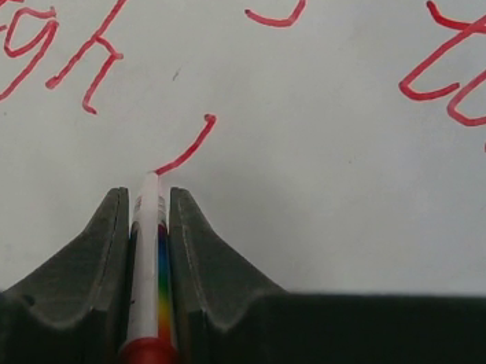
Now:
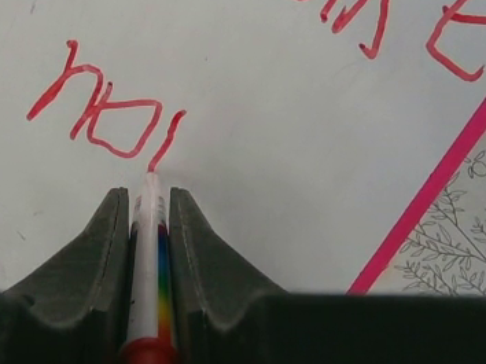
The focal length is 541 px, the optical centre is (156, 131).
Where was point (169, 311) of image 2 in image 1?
on the gripper
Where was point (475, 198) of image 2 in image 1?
out of view
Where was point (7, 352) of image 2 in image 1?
on the gripper
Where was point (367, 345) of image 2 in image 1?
on the gripper
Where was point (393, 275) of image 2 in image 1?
out of view
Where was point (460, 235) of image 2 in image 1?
out of view
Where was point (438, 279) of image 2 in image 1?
out of view
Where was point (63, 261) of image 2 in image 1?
on the gripper
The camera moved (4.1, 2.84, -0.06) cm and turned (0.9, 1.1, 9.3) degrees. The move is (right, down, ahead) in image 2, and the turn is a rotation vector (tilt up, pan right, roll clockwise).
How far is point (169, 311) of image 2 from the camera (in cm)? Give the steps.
In image 1: it moves with the camera, so can't triangulate
Depth: about 9.3 cm
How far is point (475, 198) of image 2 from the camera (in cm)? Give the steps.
In image 1: out of view, so can't triangulate
Depth: about 24.2 cm
